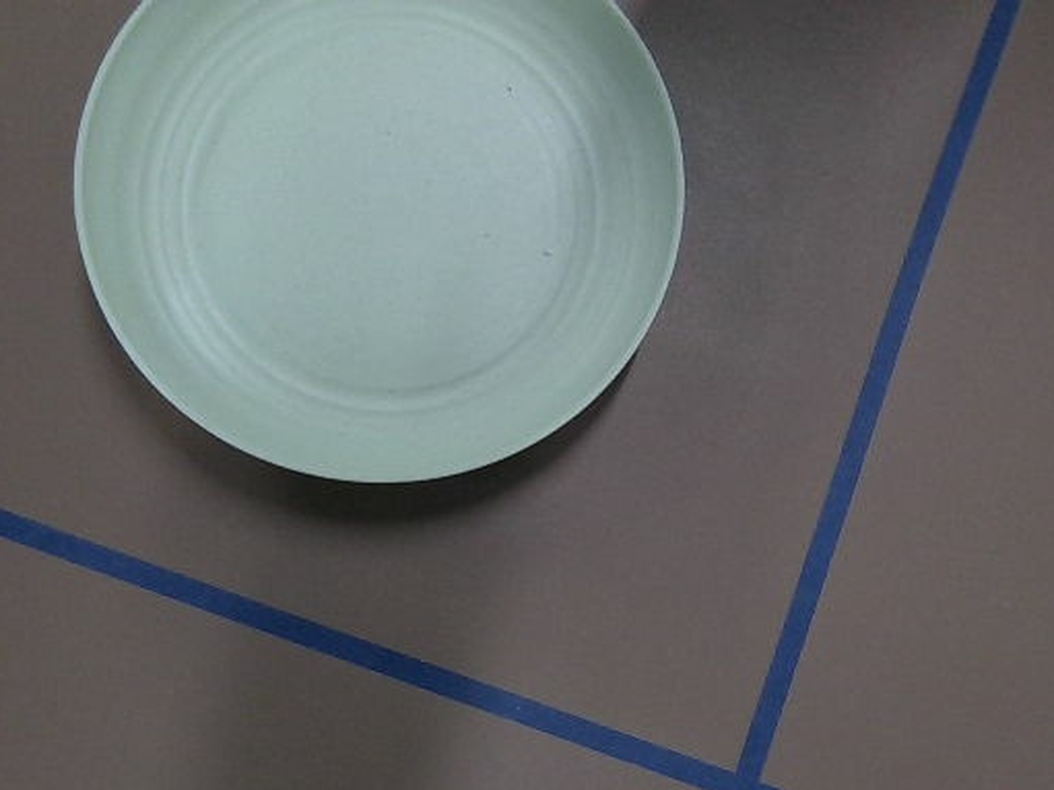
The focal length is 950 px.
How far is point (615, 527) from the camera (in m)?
0.383
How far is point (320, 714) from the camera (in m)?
0.376
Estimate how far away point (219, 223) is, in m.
0.372
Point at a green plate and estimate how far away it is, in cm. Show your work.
Pixel: (378, 225)
Edges: (81, 240), (677, 240)
Span in the image = 677 − 81 = 596 px
Actual span ≈ 22.5 cm
Depth = focal length × actual span / span in the image = 950 × 22.5 / 596 = 35.9 cm
